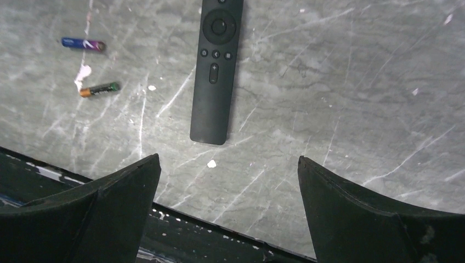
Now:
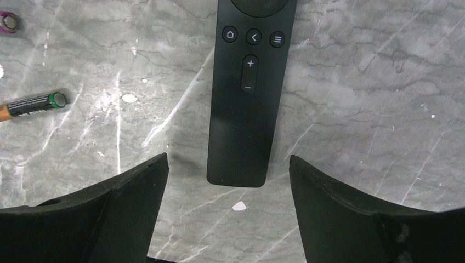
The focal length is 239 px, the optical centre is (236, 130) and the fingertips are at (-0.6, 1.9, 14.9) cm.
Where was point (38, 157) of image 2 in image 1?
[97, 121]
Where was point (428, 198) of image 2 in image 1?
[340, 167]
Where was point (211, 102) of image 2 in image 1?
[194, 90]
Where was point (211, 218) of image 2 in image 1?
[193, 172]
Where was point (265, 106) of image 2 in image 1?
[223, 92]
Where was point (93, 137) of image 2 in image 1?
[129, 110]
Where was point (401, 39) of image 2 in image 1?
[301, 58]
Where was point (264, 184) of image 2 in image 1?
[224, 143]
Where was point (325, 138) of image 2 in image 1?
[264, 117]
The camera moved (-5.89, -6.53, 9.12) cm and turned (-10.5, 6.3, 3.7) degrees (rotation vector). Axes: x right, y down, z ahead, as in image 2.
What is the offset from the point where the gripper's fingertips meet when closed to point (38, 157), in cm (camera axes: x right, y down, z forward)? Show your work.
Match in image 1: (97, 121)
Lens distortion: small
With the camera's turn undone = (97, 121) rotated by (10.5, -6.3, -3.7) degrees = (54, 85)
Disparity in y = 85 - 157 = -72 px
Pixels from centre = 85 - 130 = -45 px
Depth = (focal length · move down - pixels from centre · move ahead) / disparity = (239 · (-6.53) - (-45) · 9.12) / (-72) = (-1560.67 - (-410.4)) / (-72) = -1150.27 / (-72) = 16.0 cm
Right of the camera ≈ -13.5 cm
Down from the camera ≈ 1.8 cm
From the fingertips = (right, down, depth) - fingertips = (-13.5, 1.8, 16.0) - (-0.6, 1.9, 14.9) = (-12.9, -0.1, 1.1) cm
Between the fingers? no
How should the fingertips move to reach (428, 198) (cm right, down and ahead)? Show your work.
Match in image 1: (340, 167)
Lens distortion: small
With the camera's turn undone = (340, 167) rotated by (10.5, -6.3, -3.7) degrees = (310, 117)
Disparity in x = 310 - 428 = -118 px
Pixels from centre = 310 - 236 = 74 px
Depth = (focal length · move right - pixels from centre · move ahead) / disparity = (239 · (-5.89) - 74 · 9.12) / (-118) = (-1407.71 - 674.88) / (-118) = -2082.59 / (-118) = 17.6 cm
Right of the camera ≈ 14.3 cm
Down from the camera ≈ 5.1 cm
From the fingertips = (right, down, depth) - fingertips = (14.3, 5.1, 17.6) - (-0.6, 1.9, 14.9) = (14.9, 3.2, 2.7) cm
Between the fingers? no
